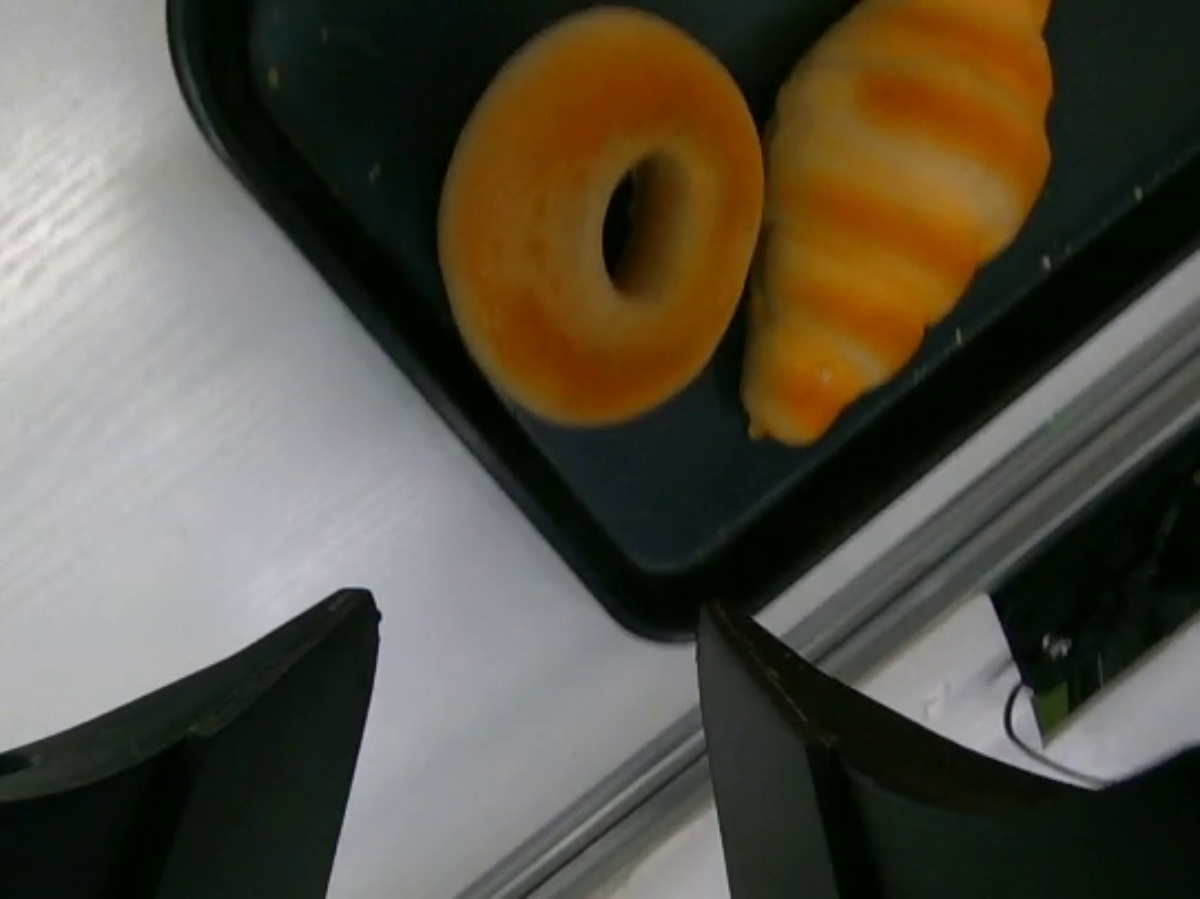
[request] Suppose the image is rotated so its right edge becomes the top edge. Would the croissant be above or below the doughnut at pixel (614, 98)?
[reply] above
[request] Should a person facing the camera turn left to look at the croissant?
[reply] yes
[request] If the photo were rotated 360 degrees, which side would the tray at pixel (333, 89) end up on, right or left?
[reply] left
